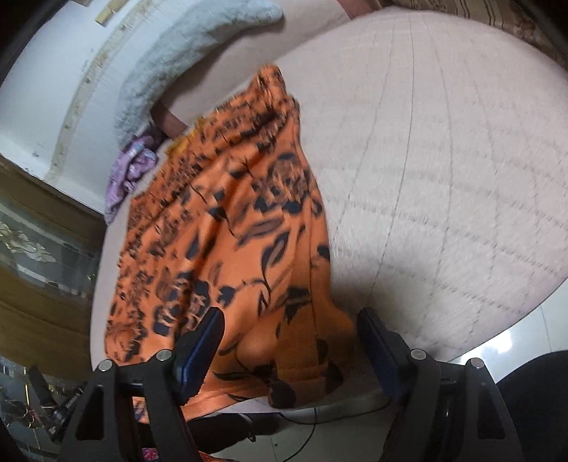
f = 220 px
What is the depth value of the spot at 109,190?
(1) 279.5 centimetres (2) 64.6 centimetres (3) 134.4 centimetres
(2) 64.6 centimetres
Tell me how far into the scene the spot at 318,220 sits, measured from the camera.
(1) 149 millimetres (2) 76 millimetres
(1) 149 millimetres
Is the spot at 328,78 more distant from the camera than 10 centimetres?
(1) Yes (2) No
(1) Yes
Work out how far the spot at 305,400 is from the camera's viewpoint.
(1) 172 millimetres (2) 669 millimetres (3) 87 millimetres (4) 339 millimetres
(3) 87 millimetres
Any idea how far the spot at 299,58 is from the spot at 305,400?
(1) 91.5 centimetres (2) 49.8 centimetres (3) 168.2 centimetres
(2) 49.8 centimetres
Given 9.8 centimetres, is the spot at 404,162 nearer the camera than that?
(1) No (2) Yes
(1) No
